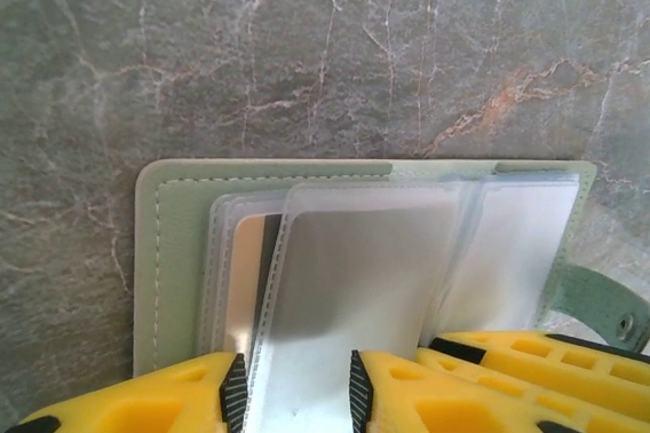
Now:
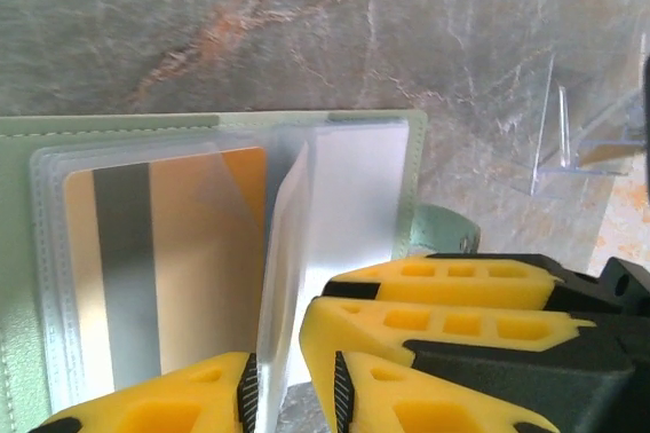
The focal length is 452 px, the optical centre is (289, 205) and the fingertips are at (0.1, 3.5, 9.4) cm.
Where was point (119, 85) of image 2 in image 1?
[424, 137]
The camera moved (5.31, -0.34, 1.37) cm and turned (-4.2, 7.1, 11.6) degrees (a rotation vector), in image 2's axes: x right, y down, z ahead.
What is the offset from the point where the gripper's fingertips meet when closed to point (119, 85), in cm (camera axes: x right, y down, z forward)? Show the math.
Match in image 1: (424, 137)
Lens distortion: small
With the camera's turn undone = (424, 137) rotated by (4.2, -7.1, -11.6) degrees = (347, 85)
Shift in x = 347 - 119 = 228 px
Pixels from centre = 347 - 289 = 58 px
Depth = (focal length × move right - pixels from centre × move ahead) / shift = (452 × 5.31 - 58 × 1.37) / 228 = (2400.12 - 79.46) / 228 = 2320.66 / 228 = 10.2 cm
Right of the camera = (x - centre x) × depth / focal length = (119 - 289) × 10.2 / 452 = -3.8 cm
Down from the camera = (y - centre y) × depth / focal length = (85 - 205) × 10.2 / 452 = -2.7 cm
From the fingertips = (right, down, depth) - fingertips = (-3.8, -2.7, 10.2) - (0.1, 3.5, 9.4) = (-3.9, -6.2, 0.8) cm
Would the fingertips close on that exact spot? no
